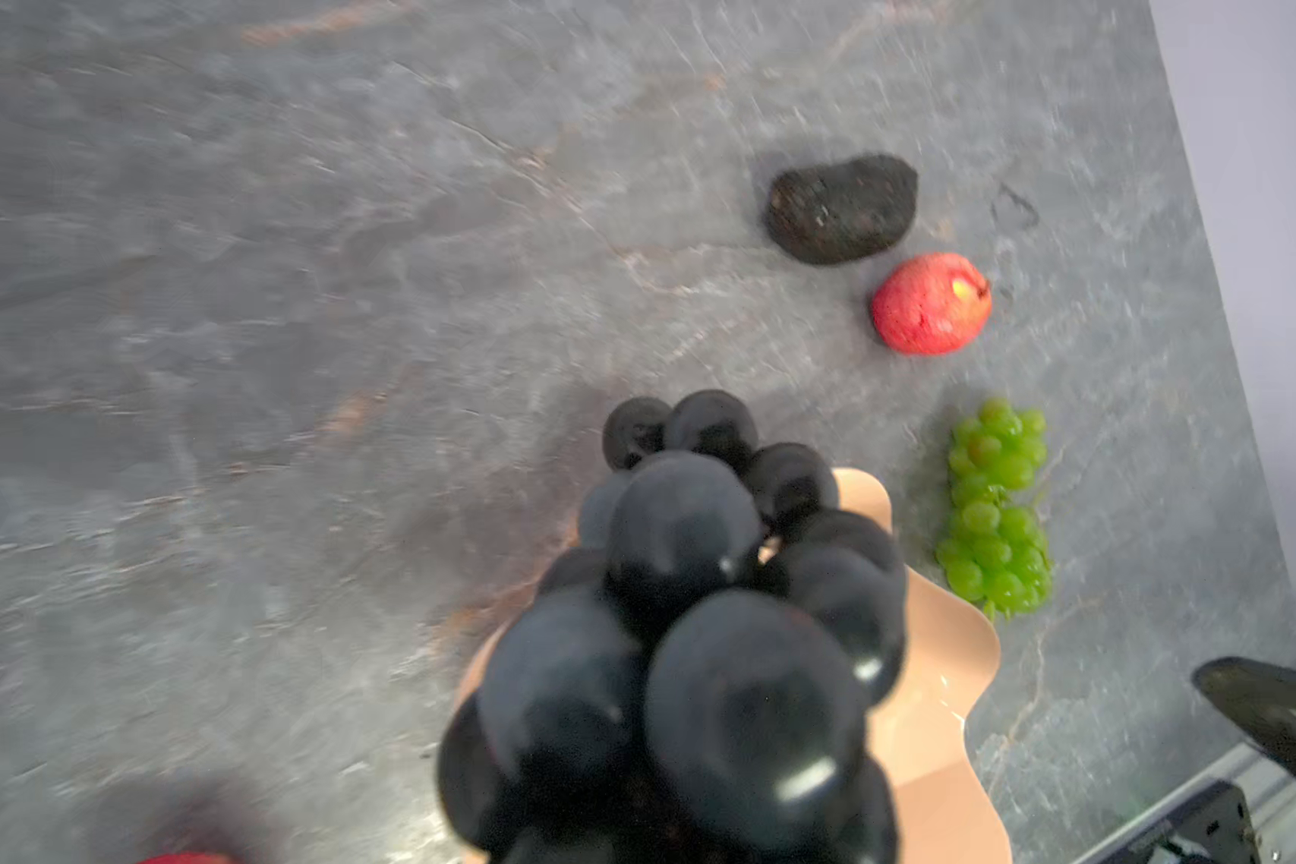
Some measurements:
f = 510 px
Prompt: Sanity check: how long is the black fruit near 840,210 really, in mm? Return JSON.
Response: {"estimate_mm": 79}

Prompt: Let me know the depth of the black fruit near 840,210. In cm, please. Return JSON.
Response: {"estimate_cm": 26.6}

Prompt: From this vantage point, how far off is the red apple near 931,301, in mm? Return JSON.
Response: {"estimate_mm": 280}

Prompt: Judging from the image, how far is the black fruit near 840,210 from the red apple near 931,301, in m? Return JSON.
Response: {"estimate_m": 0.070}

